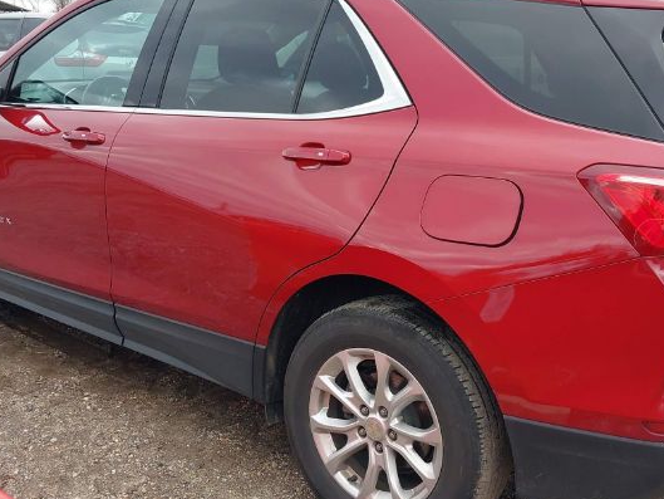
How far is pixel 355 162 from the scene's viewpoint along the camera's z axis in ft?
7.88

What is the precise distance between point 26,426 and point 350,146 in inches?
71.8

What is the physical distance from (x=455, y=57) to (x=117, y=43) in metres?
1.61

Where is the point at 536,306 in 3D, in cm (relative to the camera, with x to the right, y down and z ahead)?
(51, 14, 206)

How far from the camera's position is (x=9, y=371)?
12.5ft

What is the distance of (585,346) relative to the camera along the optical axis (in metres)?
2.02

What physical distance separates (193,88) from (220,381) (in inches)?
41.2

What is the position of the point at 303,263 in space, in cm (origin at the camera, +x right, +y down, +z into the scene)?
(-9, 4, 252)

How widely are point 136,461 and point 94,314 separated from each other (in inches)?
25.5

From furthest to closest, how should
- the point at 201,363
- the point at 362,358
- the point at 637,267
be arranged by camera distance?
the point at 201,363 → the point at 362,358 → the point at 637,267

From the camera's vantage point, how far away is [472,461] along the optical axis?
2229mm

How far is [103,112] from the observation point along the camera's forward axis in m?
3.18

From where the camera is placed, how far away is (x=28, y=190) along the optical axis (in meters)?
3.49

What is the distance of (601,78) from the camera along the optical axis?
83.4 inches

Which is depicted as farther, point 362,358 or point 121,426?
point 121,426

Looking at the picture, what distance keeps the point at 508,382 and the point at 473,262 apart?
12.9 inches

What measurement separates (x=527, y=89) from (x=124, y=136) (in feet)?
5.02

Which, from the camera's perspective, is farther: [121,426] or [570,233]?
[121,426]

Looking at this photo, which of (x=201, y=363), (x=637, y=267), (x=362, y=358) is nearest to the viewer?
(x=637, y=267)

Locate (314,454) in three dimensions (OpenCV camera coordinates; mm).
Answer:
(-56, 652, 2632)

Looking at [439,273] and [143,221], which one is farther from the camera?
[143,221]

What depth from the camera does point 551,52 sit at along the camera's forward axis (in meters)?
2.21

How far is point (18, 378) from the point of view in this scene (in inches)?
147
